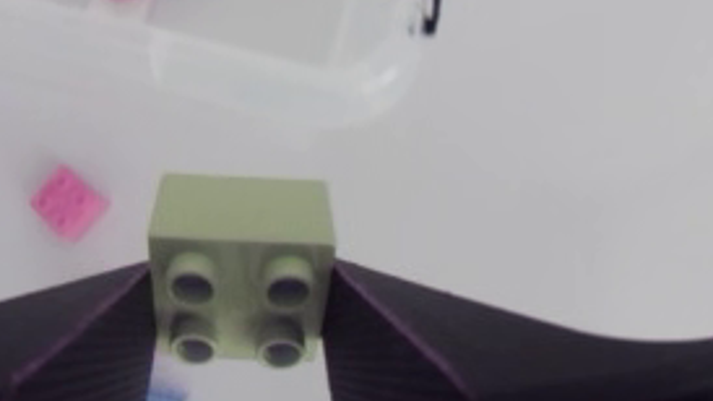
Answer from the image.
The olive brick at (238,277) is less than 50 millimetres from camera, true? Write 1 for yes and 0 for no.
0
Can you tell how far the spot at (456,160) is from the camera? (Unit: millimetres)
342 millimetres
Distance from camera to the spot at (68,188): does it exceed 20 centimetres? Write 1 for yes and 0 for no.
1
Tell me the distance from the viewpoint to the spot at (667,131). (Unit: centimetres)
36.2 centimetres
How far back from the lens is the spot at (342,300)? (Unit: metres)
0.093 metres
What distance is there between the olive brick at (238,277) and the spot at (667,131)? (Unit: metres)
0.355 metres
